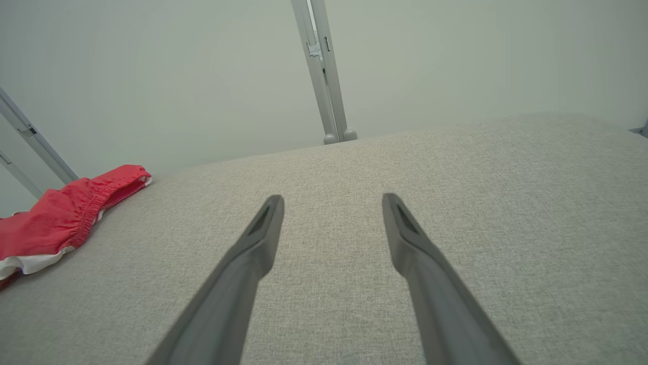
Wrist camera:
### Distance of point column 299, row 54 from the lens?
approximately 627 mm

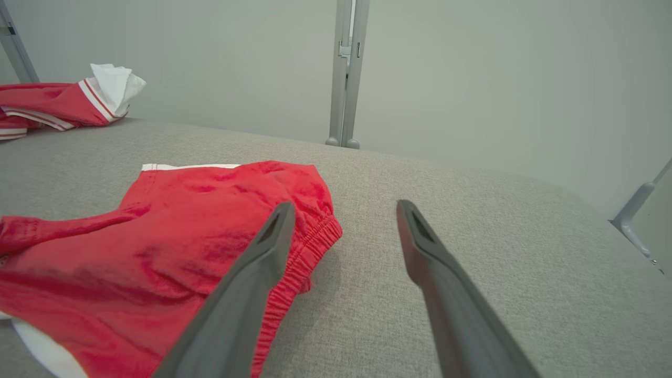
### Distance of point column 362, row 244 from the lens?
approximately 242 mm

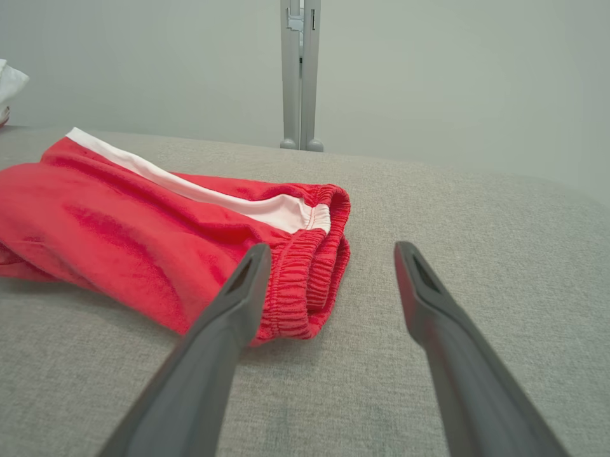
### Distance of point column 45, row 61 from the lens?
approximately 656 mm

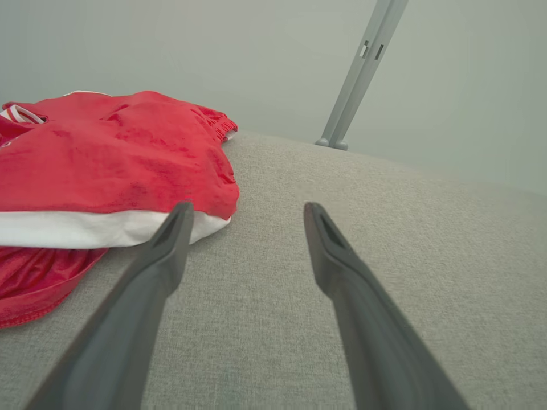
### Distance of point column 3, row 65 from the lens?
approximately 489 mm

